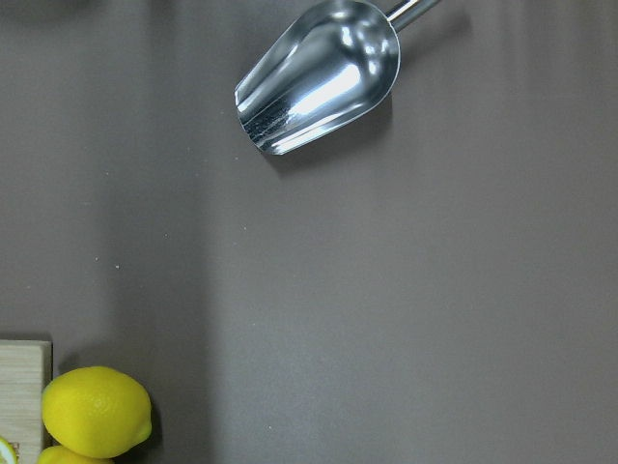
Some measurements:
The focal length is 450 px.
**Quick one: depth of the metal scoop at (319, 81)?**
0.380 m

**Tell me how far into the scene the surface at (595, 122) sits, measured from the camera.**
0.411 m

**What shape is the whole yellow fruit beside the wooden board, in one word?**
Oval

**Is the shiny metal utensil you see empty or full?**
It's empty

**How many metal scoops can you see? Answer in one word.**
One

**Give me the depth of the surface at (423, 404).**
0.408 m

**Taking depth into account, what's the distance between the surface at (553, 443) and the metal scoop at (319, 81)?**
0.392 m

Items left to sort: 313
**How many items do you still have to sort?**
313 items

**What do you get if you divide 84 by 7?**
Dividing 84 by 7 gives 12.

